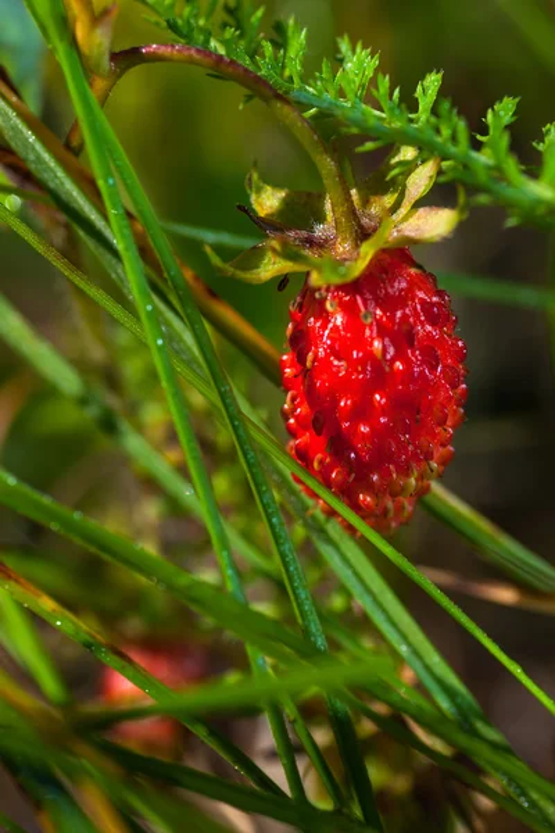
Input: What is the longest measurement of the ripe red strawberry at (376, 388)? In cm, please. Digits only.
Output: 1.5
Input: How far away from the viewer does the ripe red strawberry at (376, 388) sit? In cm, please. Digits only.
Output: 7.3
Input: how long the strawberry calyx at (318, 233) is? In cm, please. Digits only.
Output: 1.4
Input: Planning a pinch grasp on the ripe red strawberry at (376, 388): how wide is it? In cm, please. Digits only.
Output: 1.0
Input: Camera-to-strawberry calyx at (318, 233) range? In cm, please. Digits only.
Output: 7.5
